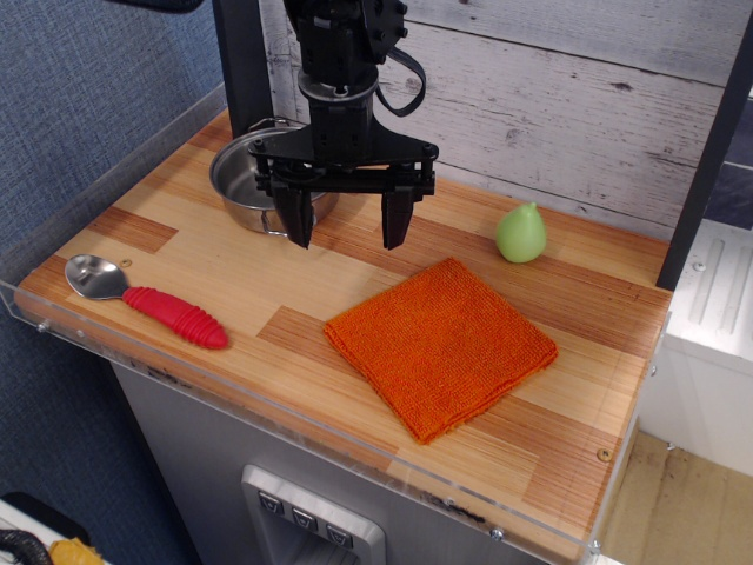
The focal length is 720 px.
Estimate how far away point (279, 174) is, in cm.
39.1
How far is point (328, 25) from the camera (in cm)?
31.8
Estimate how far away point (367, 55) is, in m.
0.335
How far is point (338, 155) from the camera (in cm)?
37.3
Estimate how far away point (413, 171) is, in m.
0.386
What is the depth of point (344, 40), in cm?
32.0
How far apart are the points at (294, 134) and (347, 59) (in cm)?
7.5
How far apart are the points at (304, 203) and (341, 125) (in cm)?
7.1
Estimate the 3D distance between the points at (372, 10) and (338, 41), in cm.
2.2
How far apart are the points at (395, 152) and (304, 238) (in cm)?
8.0
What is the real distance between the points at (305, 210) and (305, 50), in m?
0.111
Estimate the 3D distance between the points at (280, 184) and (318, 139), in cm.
3.7
